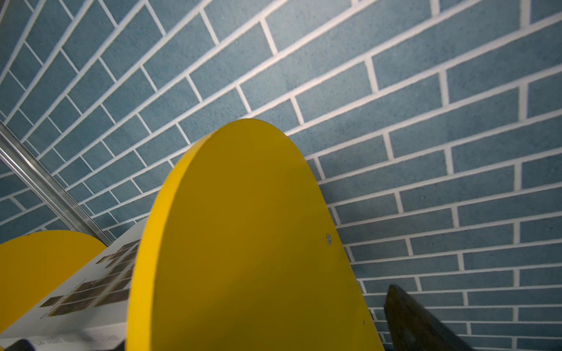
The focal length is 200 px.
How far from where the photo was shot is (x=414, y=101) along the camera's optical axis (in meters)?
0.224

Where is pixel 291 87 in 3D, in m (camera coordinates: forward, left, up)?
(0.252, -0.007, 0.115)

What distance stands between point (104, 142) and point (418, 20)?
0.521 meters

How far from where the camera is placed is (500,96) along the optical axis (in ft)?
0.670

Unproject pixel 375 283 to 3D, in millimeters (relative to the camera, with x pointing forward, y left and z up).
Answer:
(370, -167, -174)

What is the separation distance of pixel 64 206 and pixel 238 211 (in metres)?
0.667

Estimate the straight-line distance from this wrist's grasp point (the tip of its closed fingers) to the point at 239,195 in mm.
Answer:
50

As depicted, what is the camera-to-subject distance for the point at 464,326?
364 mm

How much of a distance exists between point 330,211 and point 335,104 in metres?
0.153

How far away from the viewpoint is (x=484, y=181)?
0.799 ft

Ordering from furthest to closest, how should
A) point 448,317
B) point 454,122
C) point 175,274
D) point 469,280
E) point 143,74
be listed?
point 448,317 → point 469,280 → point 143,74 → point 454,122 → point 175,274

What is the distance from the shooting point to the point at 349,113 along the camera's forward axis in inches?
9.77

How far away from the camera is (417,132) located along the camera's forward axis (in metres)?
0.238

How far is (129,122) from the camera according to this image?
0.342m

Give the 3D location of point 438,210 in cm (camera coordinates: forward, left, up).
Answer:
(27.5, -21.3, -3.4)

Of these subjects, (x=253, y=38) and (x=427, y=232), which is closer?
(x=253, y=38)

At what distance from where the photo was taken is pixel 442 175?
253 millimetres

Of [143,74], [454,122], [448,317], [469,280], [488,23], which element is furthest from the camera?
[448,317]

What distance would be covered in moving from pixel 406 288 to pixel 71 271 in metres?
0.641

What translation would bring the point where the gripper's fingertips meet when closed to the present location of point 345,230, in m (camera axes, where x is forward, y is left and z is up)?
(0.237, -0.101, -0.022)

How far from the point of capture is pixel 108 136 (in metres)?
0.370

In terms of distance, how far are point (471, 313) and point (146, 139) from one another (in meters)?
0.642

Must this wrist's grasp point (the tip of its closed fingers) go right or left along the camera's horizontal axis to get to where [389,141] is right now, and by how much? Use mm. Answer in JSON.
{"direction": "right", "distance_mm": 132}

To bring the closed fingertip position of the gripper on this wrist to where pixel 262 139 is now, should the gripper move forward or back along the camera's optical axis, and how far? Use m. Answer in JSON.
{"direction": "forward", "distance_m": 0.037}

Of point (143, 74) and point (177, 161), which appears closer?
point (143, 74)

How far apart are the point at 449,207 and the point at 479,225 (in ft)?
0.159

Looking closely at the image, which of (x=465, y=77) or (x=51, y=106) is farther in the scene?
(x=51, y=106)
